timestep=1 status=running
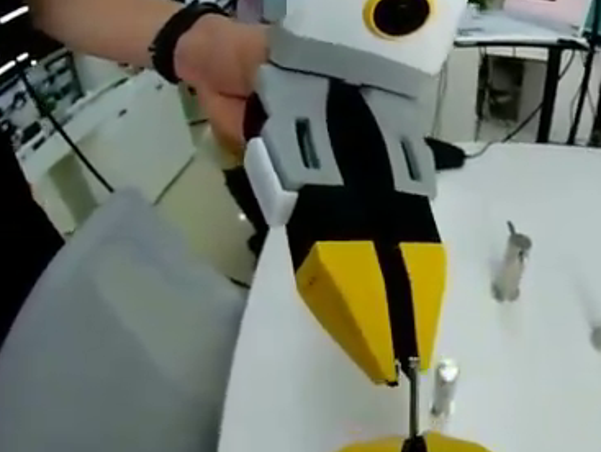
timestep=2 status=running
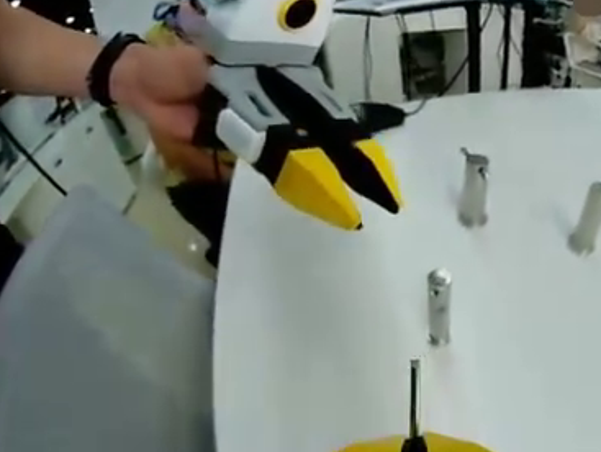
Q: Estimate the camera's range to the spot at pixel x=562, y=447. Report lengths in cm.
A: 12.4
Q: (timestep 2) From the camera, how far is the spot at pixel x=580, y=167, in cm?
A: 30.2
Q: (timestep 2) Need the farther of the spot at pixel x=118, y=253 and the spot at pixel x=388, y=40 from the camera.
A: spot at pixel x=388, y=40
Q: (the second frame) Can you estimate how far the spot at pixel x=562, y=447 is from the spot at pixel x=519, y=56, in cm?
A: 227.3
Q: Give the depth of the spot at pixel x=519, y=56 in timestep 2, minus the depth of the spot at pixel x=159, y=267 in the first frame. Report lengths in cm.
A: 137.8
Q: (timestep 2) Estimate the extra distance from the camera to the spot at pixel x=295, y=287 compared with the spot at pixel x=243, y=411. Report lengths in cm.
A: 7.2
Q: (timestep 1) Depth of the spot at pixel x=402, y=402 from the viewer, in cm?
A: 21.8
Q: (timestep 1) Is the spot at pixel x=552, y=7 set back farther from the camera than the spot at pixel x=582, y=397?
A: yes
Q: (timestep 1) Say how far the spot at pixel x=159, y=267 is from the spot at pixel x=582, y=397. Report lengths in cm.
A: 36.1
